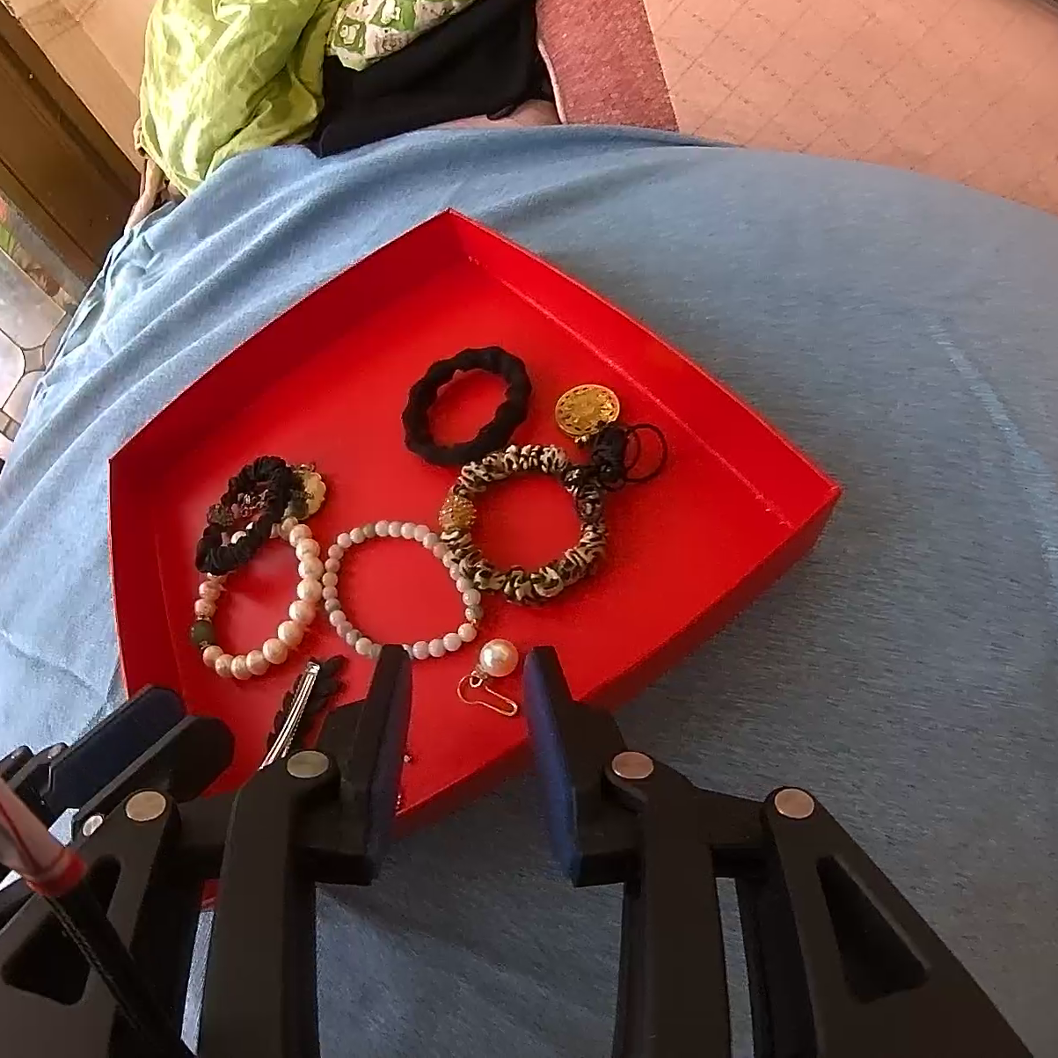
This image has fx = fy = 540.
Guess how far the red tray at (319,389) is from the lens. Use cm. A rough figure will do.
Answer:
About 26 centimeters.
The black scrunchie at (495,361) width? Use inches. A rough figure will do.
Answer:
About 2 inches.
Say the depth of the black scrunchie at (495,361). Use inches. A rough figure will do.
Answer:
About 9 inches.
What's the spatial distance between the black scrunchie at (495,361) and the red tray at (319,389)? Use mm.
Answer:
About 97 millimeters.
